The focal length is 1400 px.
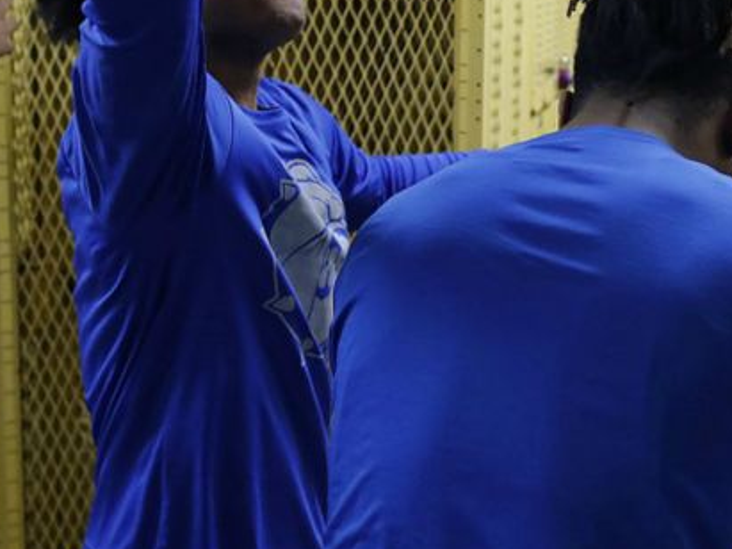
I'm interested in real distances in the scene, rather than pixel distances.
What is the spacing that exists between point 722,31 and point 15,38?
148 cm

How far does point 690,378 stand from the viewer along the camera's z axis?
104cm

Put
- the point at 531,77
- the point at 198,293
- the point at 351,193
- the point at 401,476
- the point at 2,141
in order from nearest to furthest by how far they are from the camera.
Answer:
the point at 401,476, the point at 198,293, the point at 351,193, the point at 2,141, the point at 531,77

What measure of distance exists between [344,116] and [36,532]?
3.04 ft

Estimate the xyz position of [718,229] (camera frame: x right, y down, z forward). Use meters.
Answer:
(0.26, -0.03, 1.05)

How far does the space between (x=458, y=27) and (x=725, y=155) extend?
3.76 ft

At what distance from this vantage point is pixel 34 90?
2.37 meters

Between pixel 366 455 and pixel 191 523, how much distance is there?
42 centimetres

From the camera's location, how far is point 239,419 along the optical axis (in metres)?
1.50

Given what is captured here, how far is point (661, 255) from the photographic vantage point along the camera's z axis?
105 centimetres

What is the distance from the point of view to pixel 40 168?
2.40 meters

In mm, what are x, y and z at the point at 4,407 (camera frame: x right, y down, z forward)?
(-637, 233, 2462)

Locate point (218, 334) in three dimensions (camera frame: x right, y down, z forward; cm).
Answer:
(-16, 6, 147)

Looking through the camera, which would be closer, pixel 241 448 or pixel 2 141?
pixel 241 448

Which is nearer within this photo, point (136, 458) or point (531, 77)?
point (136, 458)

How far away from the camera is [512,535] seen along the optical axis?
107 centimetres

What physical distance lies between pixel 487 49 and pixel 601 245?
131 centimetres

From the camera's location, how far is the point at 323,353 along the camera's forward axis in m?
1.58

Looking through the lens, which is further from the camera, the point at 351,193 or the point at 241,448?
the point at 351,193

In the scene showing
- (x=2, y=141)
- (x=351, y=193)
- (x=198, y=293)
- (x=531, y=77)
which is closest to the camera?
(x=198, y=293)

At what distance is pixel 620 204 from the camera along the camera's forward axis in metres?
1.07

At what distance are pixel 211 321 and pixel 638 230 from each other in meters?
0.56

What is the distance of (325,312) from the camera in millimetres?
1586
